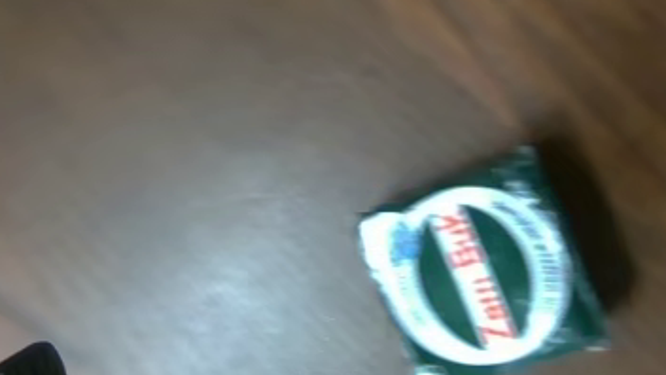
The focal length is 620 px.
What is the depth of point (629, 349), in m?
0.20
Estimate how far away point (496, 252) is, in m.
0.19
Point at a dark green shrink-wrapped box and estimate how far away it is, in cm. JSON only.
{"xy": [468, 247], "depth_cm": 19.1}
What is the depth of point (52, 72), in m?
0.26
